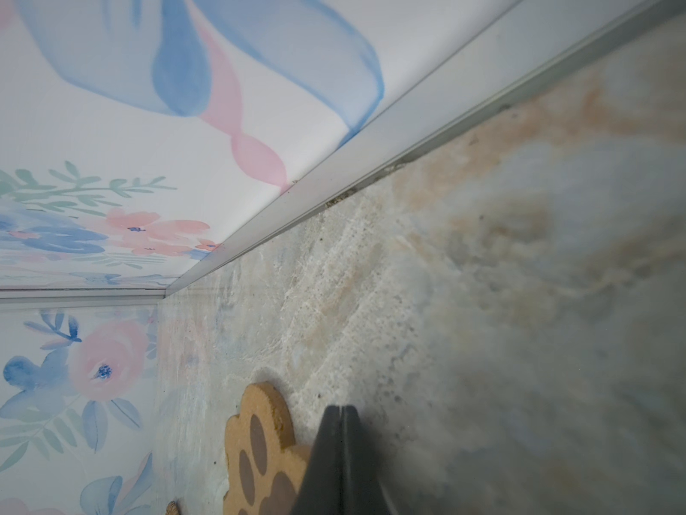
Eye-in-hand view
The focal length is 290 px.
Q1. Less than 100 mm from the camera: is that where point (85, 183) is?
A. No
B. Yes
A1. A

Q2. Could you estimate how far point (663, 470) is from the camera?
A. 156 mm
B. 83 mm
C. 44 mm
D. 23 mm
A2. C

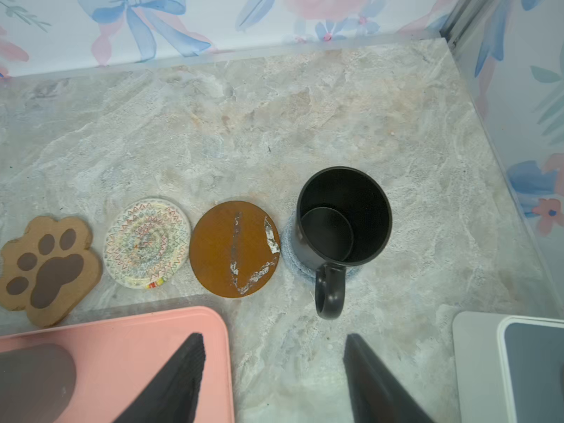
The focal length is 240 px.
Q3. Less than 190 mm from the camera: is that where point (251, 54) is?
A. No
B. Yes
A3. A

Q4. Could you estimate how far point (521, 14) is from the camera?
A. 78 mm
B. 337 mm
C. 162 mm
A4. B

